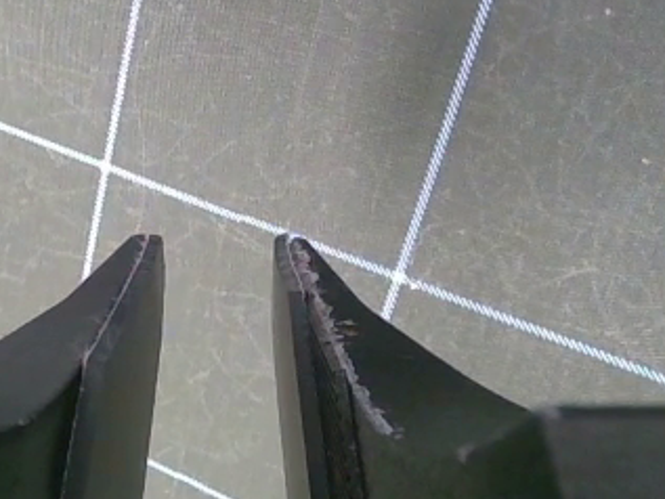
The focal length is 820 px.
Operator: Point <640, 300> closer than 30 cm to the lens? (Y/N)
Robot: Y.
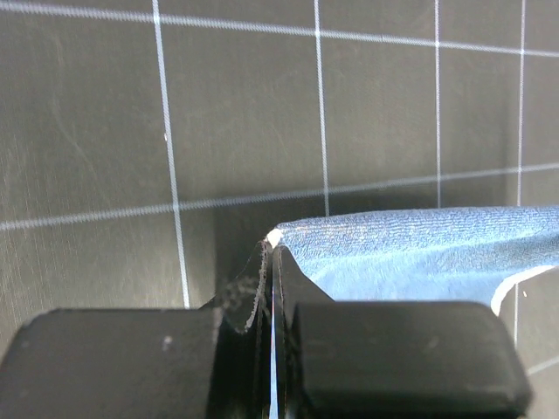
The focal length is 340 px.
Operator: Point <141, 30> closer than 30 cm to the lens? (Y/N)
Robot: Y.
